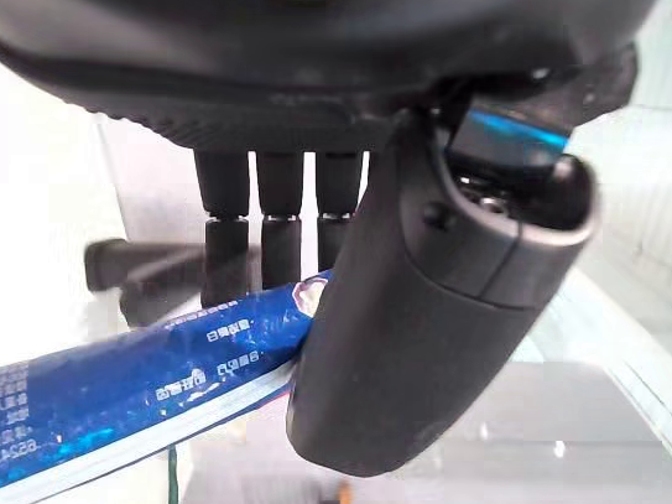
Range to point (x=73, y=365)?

~0.073 meters

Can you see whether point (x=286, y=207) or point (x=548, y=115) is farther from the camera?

point (x=286, y=207)

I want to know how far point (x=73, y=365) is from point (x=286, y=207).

~0.087 meters

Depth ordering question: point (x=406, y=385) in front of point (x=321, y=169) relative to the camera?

yes

